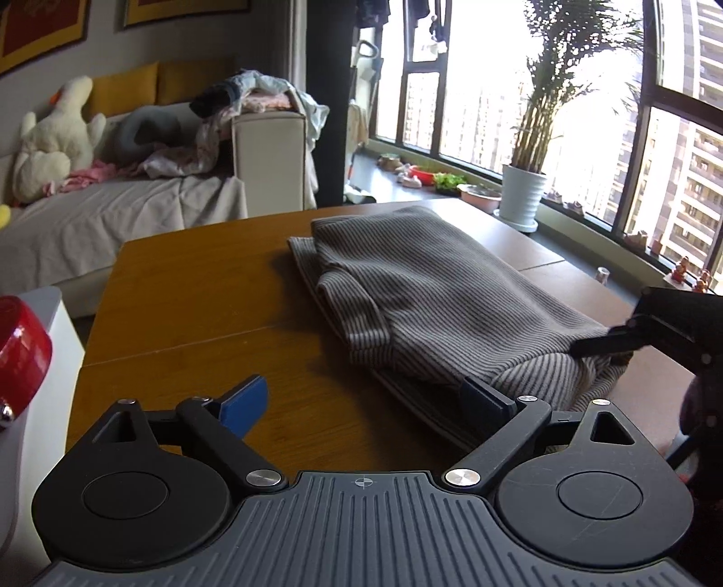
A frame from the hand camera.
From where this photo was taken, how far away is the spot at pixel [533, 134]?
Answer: It's about 177.4 centimetres away.
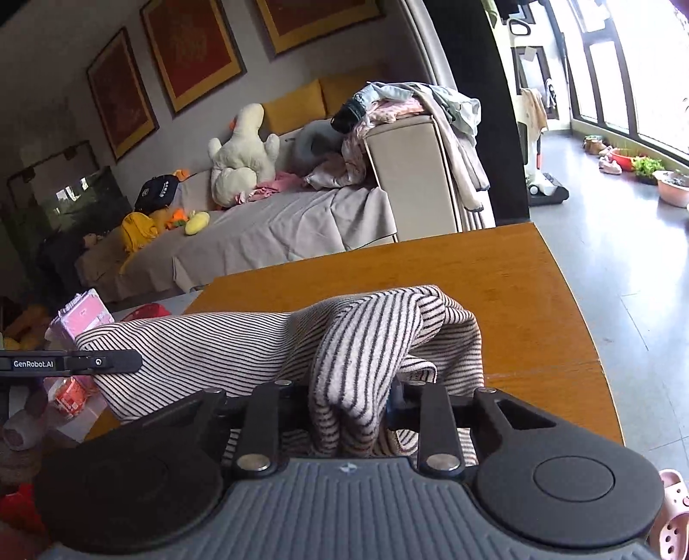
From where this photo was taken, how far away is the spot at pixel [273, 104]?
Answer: It's about 164.6 centimetres away.
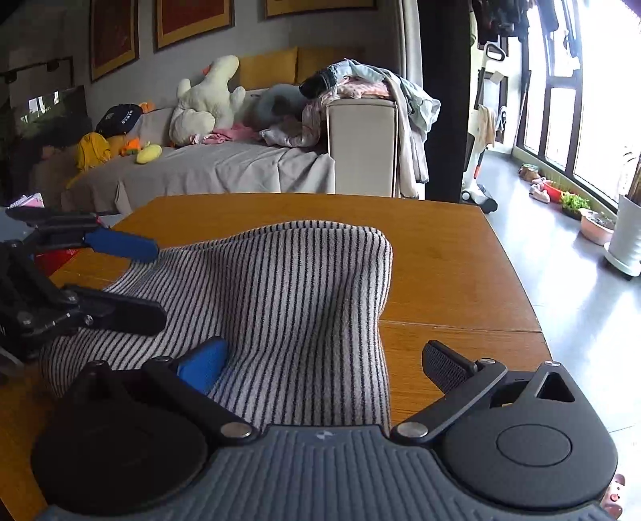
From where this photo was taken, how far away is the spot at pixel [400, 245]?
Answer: It's about 32.7 centimetres away.
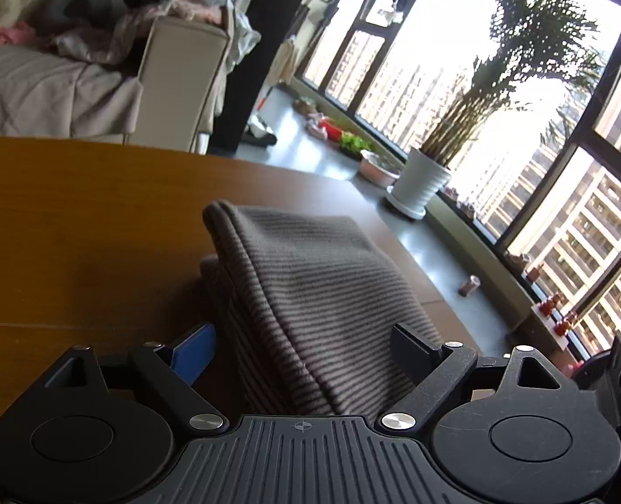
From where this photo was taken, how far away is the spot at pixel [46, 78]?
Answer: It's about 59.5 centimetres away.
